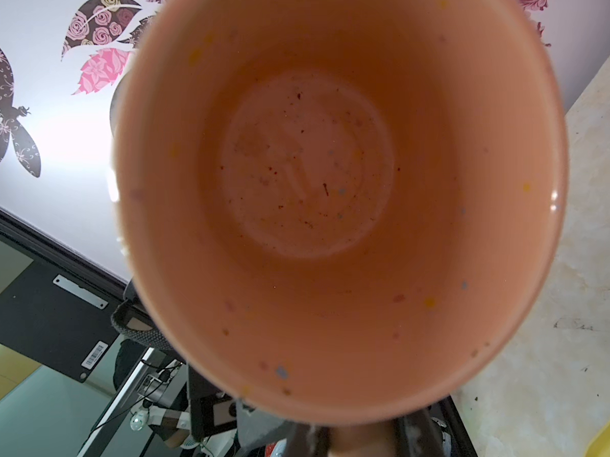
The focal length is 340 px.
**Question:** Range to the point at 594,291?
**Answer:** 34.2 cm

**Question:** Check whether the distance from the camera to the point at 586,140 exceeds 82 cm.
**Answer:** Nope

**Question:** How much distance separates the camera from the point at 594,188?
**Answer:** 40.6 cm

